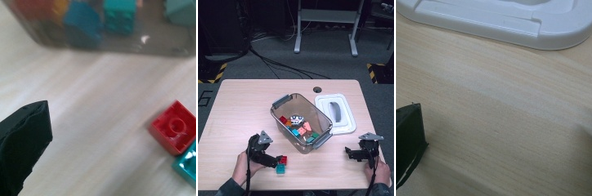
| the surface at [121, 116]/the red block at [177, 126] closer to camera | red block at [177, 126] |
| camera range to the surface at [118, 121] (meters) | 0.164 |
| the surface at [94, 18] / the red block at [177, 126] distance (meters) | 0.113 |
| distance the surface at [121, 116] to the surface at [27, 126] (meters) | 0.103 |
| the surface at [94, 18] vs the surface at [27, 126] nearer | surface at [27, 126] |
